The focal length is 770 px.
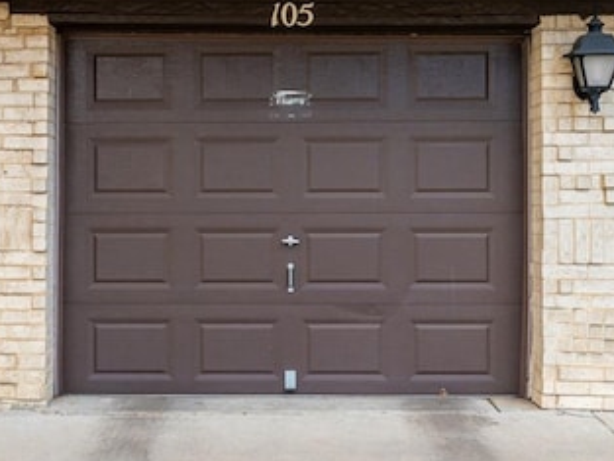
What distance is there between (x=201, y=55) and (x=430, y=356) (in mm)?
2565

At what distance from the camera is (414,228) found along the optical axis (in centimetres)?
531

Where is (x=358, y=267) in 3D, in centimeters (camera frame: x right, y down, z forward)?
(34, 25, 530)

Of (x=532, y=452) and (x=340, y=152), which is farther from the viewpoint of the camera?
(x=340, y=152)

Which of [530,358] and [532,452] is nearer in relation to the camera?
[532,452]

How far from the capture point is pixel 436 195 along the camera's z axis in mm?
5293

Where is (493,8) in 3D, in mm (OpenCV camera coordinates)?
(1200, -1438, 5022)

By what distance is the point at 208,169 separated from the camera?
17.1 ft

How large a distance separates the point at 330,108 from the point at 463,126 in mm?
913

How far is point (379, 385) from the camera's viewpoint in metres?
5.34

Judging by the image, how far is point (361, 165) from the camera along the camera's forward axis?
5.27 meters

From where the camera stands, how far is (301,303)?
529 centimetres

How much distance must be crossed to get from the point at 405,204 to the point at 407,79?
2.80 ft

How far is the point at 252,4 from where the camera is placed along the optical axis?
16.3 feet

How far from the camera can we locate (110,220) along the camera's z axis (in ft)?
17.0

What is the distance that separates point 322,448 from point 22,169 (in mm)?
2535

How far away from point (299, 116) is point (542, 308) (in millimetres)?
2017

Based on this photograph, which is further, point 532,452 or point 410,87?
point 410,87

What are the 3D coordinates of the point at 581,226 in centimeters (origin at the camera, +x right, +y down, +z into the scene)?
(174, -3, 505)

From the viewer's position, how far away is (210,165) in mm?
5203

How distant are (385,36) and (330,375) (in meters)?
2.33
